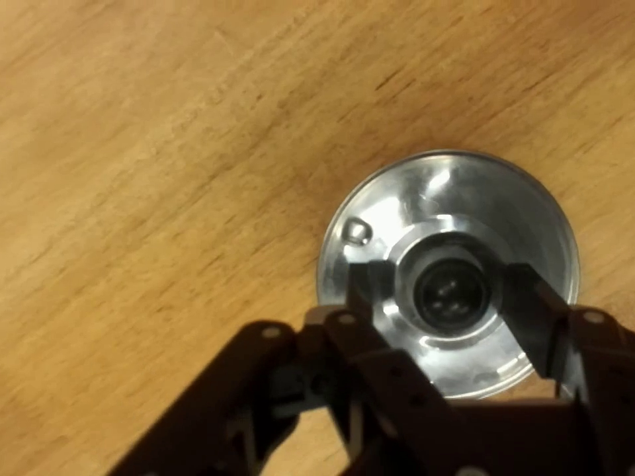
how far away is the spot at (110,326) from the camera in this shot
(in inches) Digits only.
8.0
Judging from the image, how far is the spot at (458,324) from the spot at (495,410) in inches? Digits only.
2.9
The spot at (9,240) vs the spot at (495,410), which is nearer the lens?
spot at (495,410)
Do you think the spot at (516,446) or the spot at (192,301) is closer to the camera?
spot at (516,446)
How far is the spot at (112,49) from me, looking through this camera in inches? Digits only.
7.4
